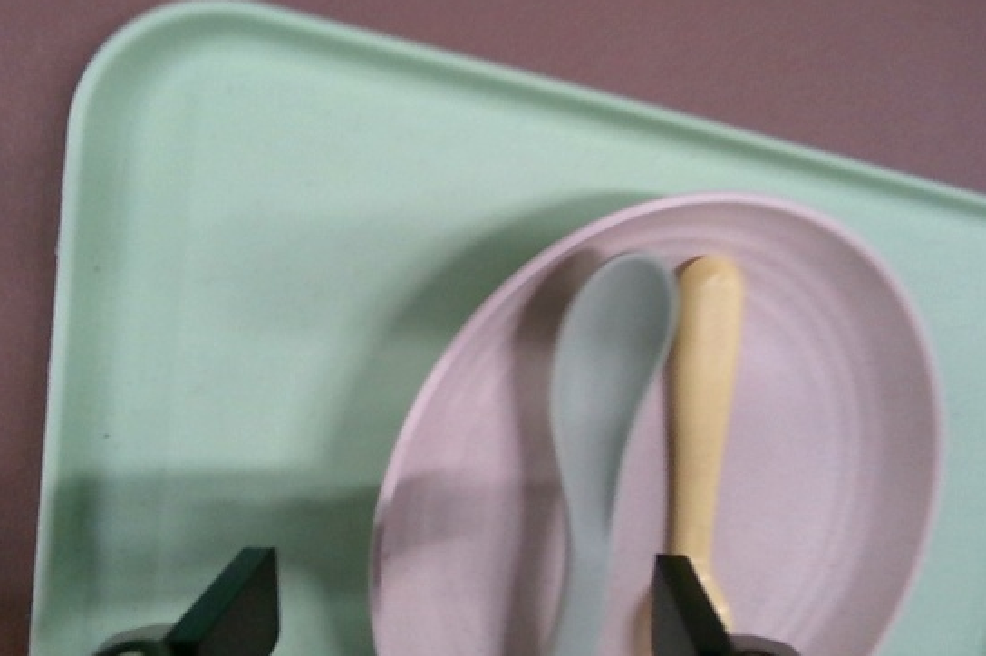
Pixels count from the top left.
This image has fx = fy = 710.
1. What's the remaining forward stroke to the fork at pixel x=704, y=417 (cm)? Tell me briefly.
4.5 centimetres in the pointing direction.
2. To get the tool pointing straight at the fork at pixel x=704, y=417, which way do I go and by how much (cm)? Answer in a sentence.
Move 6.7 centimetres right and 3.4 centimetres up.
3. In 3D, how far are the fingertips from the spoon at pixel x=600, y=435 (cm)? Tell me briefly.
Looks like 5.7 centimetres.
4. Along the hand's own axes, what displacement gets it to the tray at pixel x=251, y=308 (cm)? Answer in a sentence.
Go 5.3 centimetres left, 6.7 centimetres up and 1.4 centimetres forward.
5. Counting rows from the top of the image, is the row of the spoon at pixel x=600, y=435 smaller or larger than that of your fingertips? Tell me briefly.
The row number is smaller for the spoon at pixel x=600, y=435.
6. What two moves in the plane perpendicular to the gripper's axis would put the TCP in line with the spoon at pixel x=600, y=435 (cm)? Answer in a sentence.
The alignment correction needed for the spoon at pixel x=600, y=435 in the gripper frame is 3.5 centimetres right and 3.2 centimetres up.
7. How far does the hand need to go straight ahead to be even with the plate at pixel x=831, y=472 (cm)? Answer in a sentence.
I'd say 7.1 centimetres.
